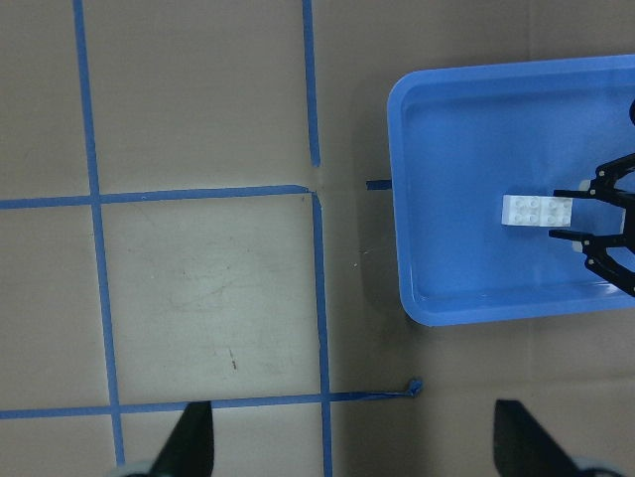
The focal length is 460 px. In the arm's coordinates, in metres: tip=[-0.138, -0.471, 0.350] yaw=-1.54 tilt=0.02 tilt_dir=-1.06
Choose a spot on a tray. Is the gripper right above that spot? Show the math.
Tray: pixel (479, 133)
Spot straight below the gripper: (325, 261)
Offset right in the picture ≈ 0.171 m
Offset up in the picture ≈ 0.140 m
Picture right, in the arm's axes = (cos(yaw), sin(yaw)) = (cos(-1.54), sin(-1.54)) = (0.031, -1.000)
Picture up, in the arm's axes = (-sin(yaw), cos(yaw)) = (1.000, 0.031)
Move = offset right × picture right + offset up × picture up = 0.171 × (0.031, -1.000) + 0.140 × (1.000, 0.031) = (0.145, -0.167) m
Goal = tip + move = (-0.138, -0.471) + (0.145, -0.167) = (0.007, -0.638) m
Distance to move = √(0.145² + (-0.167)²) = 0.221 m
Lined up (within 0.02 m)? 0.221 ≥ 0.02, so no
